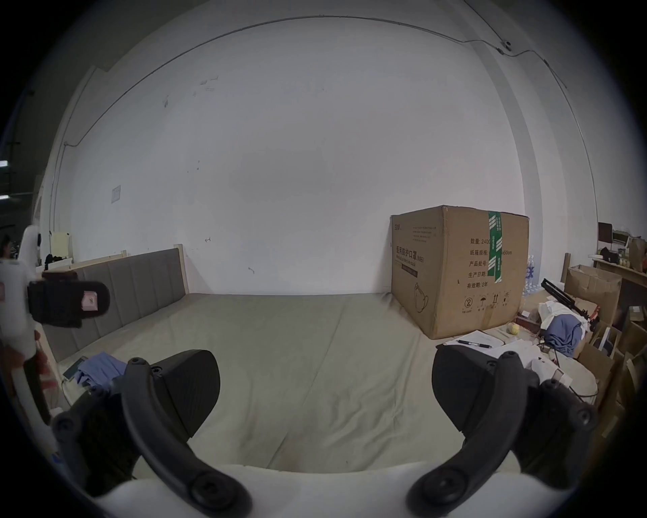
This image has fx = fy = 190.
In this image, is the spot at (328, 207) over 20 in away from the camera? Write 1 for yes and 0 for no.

1

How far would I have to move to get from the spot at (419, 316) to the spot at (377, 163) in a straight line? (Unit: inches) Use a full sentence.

The direct distance between the spot at (419, 316) and the spot at (377, 163) works out to 36.9 in.

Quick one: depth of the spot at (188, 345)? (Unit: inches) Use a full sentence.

From the lens, the spot at (188, 345) is about 22.8 in away.

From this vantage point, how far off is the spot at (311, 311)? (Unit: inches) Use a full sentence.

In this image, the depth of the spot at (311, 311) is roughly 37.4 in.

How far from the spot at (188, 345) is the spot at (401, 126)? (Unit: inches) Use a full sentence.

The estimated distance from the spot at (188, 345) to the spot at (401, 126) is 67.3 in.

